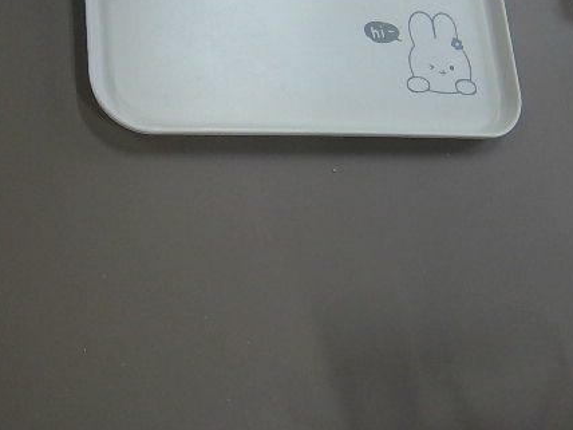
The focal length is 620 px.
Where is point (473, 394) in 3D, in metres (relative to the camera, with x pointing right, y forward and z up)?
(0.121, 0.413, -0.116)

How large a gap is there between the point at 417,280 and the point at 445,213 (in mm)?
53

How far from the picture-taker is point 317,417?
0.367 meters

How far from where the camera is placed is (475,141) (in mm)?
455

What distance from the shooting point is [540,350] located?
0.442 m

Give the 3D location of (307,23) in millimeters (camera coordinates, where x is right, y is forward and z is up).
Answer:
(14, 417, 128)

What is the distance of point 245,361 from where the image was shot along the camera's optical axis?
0.356 metres

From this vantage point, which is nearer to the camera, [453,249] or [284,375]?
[284,375]

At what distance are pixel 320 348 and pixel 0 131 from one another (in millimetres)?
220

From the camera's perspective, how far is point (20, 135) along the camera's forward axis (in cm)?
33.0

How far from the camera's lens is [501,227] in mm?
449

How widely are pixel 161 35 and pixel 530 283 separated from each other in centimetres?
30.3

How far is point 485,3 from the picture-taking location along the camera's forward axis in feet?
1.586

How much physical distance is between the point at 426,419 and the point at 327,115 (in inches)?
7.95

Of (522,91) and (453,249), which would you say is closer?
(453,249)

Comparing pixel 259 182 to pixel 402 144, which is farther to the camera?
pixel 402 144

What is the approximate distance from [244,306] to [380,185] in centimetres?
12.5

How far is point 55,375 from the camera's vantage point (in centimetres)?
31.4

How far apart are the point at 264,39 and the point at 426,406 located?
25.4 centimetres

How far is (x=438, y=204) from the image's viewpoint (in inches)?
16.99

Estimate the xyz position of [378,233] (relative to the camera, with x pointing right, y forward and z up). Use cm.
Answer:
(5.9, 40.8, -1.2)

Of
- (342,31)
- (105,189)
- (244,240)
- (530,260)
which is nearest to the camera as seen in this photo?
(105,189)

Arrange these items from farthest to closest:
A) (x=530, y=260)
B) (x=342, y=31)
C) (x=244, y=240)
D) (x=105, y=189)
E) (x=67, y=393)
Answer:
(x=530, y=260)
(x=342, y=31)
(x=244, y=240)
(x=105, y=189)
(x=67, y=393)
